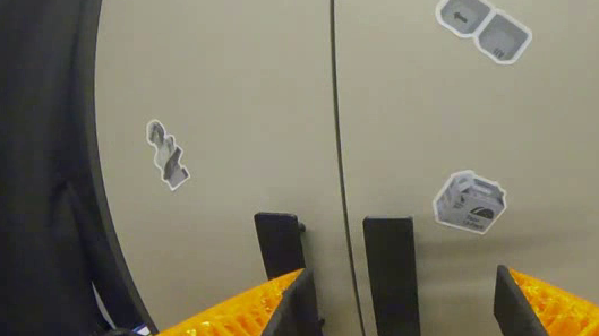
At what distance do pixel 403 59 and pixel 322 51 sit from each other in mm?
55

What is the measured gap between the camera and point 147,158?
306 mm

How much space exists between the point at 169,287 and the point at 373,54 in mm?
305

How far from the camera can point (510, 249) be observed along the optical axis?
8.22 inches

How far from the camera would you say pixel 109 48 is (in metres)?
0.31

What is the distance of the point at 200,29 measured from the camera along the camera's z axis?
10.37 inches

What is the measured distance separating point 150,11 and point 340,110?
20.7cm

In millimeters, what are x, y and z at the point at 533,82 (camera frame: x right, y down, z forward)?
(142, -59, 183)

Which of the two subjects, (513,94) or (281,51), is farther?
(281,51)

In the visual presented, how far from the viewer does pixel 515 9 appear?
177mm

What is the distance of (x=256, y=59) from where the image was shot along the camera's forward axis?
0.25 m

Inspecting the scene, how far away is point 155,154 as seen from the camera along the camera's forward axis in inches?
11.84

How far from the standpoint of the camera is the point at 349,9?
21.8 centimetres

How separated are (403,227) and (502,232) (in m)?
0.07

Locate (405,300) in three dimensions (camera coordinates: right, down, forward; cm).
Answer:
(6.3, 10.0, 21.7)

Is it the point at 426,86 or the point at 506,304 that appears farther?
the point at 426,86

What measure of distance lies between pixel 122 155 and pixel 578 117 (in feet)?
1.22

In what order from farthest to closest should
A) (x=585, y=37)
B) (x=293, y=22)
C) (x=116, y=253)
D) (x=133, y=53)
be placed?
(x=116, y=253), (x=133, y=53), (x=293, y=22), (x=585, y=37)

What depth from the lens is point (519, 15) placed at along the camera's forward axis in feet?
0.58

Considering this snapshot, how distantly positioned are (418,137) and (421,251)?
3.50 inches

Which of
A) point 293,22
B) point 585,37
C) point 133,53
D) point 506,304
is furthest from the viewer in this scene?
point 133,53

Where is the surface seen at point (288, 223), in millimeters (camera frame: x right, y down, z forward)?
(-8, 40, 230)
